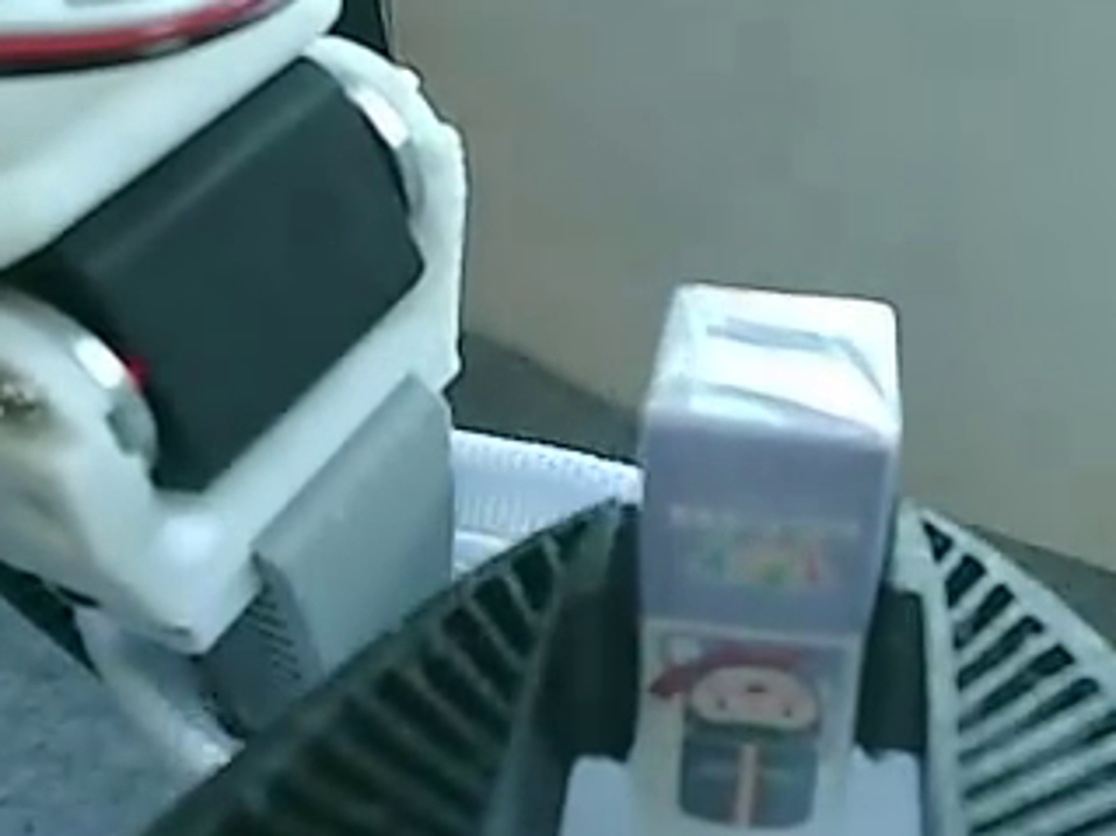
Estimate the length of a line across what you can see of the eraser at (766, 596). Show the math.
Real span ≈ 1.7 cm
Edges: (643, 593), (877, 600)
Span in the image = √((877 − 643)² + (600 − 593)²) = 234 px
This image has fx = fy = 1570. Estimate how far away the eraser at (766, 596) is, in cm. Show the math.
Depth = focal length × real span / span in the image = 1570 × 1.7 / 234 = 11.4 cm
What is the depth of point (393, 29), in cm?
73.0
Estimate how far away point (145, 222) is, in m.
0.13
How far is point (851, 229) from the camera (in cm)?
57.1
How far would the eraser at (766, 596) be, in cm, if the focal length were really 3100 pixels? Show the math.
Depth = focal length × real span / span in the image = 3100 × 1.7 / 234 = 22.5 cm
